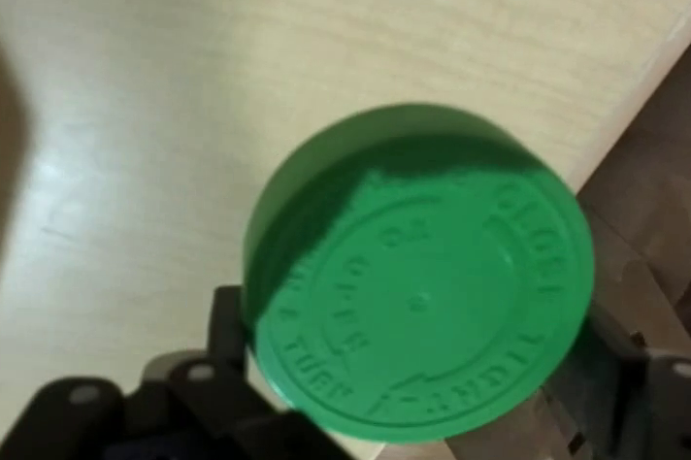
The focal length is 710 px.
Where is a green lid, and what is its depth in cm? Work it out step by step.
Position in the image: (420, 292)
Endpoints: (244, 273), (593, 273)
Size in pixels = 593 - 244 = 349 px
Physical size ≈ 6.8 cm
Depth = focal length * physical size / size in pixels = 710 * 6.8 / 349 = 13.8 cm
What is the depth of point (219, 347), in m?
0.13
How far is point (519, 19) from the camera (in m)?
0.31
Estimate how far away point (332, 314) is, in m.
0.14
